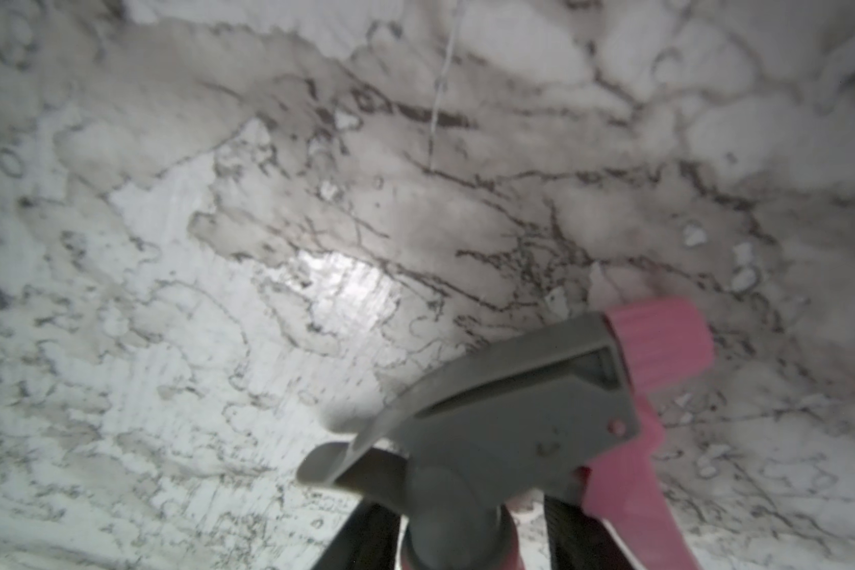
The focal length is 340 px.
Input: teleop check: sideways distance from claw to the grey-and-pink spray nozzle seen at (535, 409)? Measure in mm. Number only. Positive means right.
Output: +11
Input: Give the depth of the grey-and-pink spray nozzle seen at (535, 409) relative to the camera. Measure in mm. Number only.
Output: 66
Input: In the gripper's own frame, where vertically is the grey-and-pink spray nozzle seen at (535, 409) compared with the gripper's line of pointing? Measure in mm. Number only. Positive means down.
Output: -41
